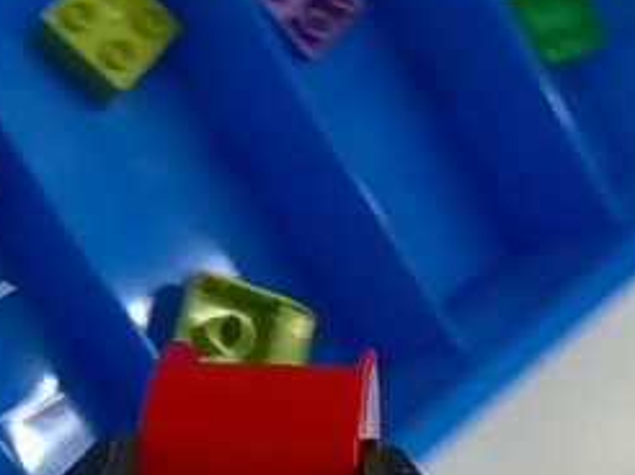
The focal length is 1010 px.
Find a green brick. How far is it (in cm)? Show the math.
Position in the image: (236, 323)
Endpoints: (183, 308), (310, 342)
Apparent size = sqrt((310 - 183)**2 + (342 - 308)**2) = 131 px
Real size ~ 4.2 cm
Distance from the camera = focal length * real size / apparent size = 1010 * 4.2 / 131 = 32.4 cm
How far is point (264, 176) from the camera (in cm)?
33.3
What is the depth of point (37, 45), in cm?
31.6
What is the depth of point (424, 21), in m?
0.358
